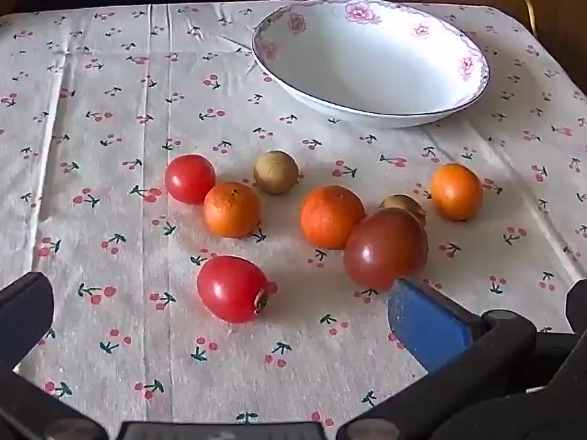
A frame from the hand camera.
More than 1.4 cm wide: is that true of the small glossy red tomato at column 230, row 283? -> yep
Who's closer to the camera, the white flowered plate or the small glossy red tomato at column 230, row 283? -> the small glossy red tomato
